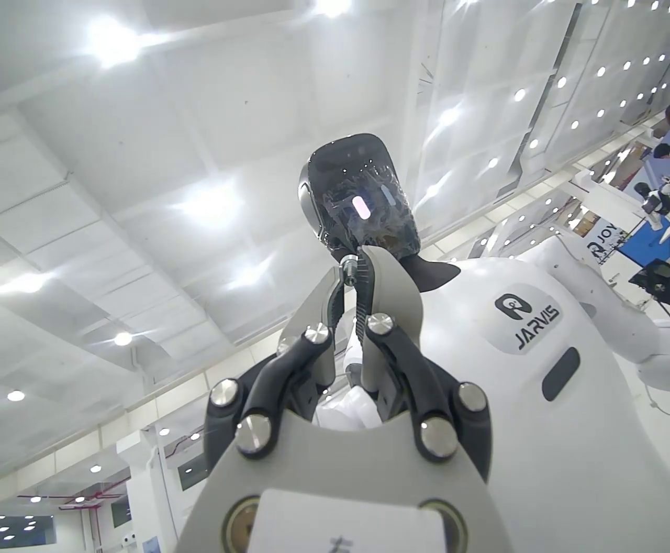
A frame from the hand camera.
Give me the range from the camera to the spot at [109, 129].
2.22 m
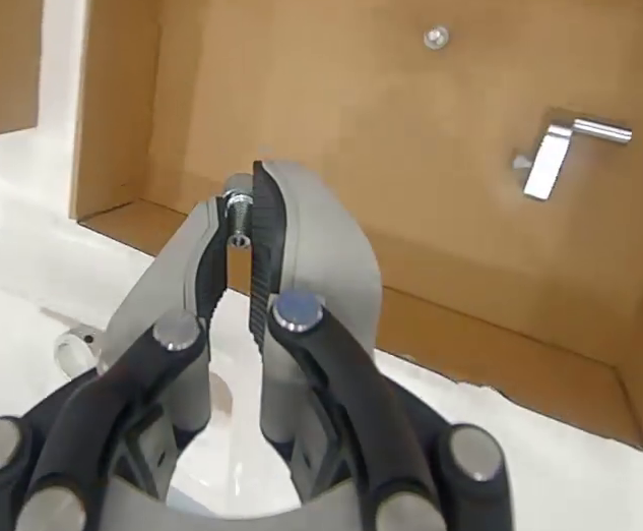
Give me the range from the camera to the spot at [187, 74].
0.30 m
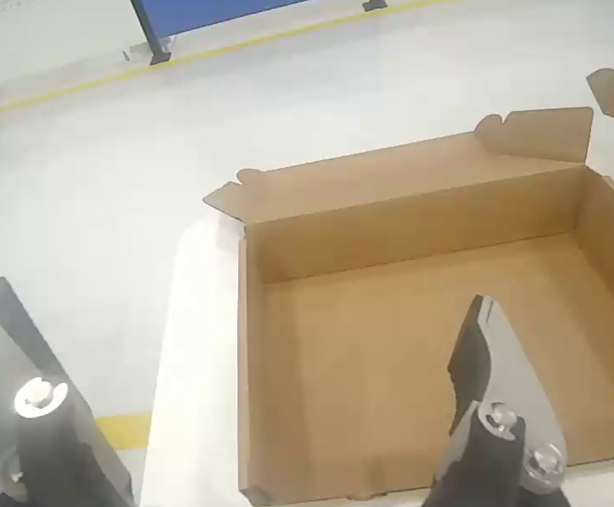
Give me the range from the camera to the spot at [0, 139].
2.67 m
